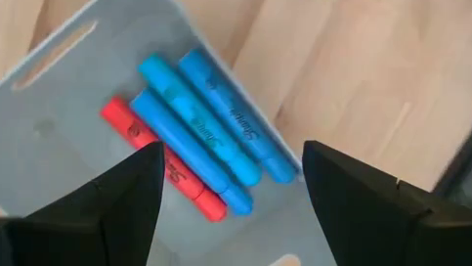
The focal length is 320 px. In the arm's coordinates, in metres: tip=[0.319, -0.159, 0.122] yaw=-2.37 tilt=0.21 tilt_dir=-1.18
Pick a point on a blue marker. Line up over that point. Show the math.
Blue marker: at (150, 108)
Spot straight below the gripper: (211, 106)
Gap right in the picture ≈ -0.042 m
Gap up in the picture ≈ -0.001 m
Picture right, in the arm's axes = (cos(yaw), sin(yaw)) = (cos(-2.37), sin(-2.37)) = (-0.717, -0.697)
Picture up, in the arm's axes = (-sin(yaw), cos(yaw)) = (0.697, -0.717)
Move = gap right × picture right + gap up × picture up = -0.042 × (-0.717, -0.697) + (-0.001) × (0.697, -0.717) = (0.029, 0.030) m
New position = tip + move = (0.319, -0.159) + (0.029, 0.030) = (0.348, -0.129) m
Length of the move = √(0.029² + 0.030²) = 0.042 m
Lined up before the move (within 0.02 m)? 0.042 ≥ 0.02, so no
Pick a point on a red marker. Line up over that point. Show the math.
Red marker: at (117, 113)
Spot straight below the gripper: (211, 106)
Gap right in the picture ≈ -0.064 m
Gap up in the picture ≈ -0.004 m
Picture right, in the arm's axes = (cos(yaw), sin(yaw)) = (cos(-2.37), sin(-2.37)) = (-0.717, -0.697)
Picture up, in the arm's axes = (-sin(yaw), cos(yaw)) = (0.697, -0.717)
Move = gap right × picture right + gap up × picture up = -0.064 × (-0.717, -0.697) + (-0.004) × (0.697, -0.717) = (0.043, 0.047) m
New position = tip + move = (0.319, -0.159) + (0.043, 0.047) = (0.362, -0.112) m
Length of the move = √(0.043² + 0.047²) = 0.064 m
Lined up before the move (within 0.02 m)? 0.064 ≥ 0.02, so no
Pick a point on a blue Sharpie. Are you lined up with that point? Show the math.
Blue Sharpie: at (201, 71)
Spot straight below the gripper: (211, 106)
Gap right in the picture ≈ -0.006 m
Gap up in the picture ≈ 0.024 m
Picture right, in the arm's axes = (cos(yaw), sin(yaw)) = (cos(-2.37), sin(-2.37)) = (-0.717, -0.697)
Picture up, in the arm's axes = (-sin(yaw), cos(yaw)) = (0.697, -0.717)
Move = gap right × picture right + gap up × picture up = -0.006 × (-0.717, -0.697) + 0.024 × (0.697, -0.717) = (0.021, -0.013) m
New position = tip + move = (0.319, -0.159) + (0.021, -0.013) = (0.340, -0.172) m
Length of the move = √(0.021² + (-0.013)²) = 0.025 m
Lined up (within 0.02 m)? 0.025 ≥ 0.02, so no
